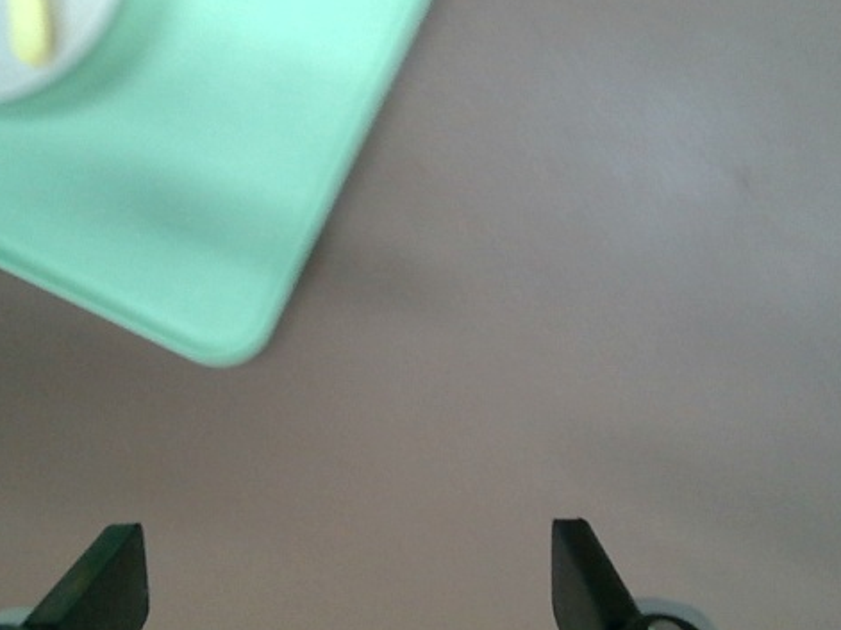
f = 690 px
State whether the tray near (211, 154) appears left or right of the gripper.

left

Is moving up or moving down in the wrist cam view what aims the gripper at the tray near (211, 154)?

up

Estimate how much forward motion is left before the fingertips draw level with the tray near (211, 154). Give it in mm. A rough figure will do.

roughly 224 millimeters

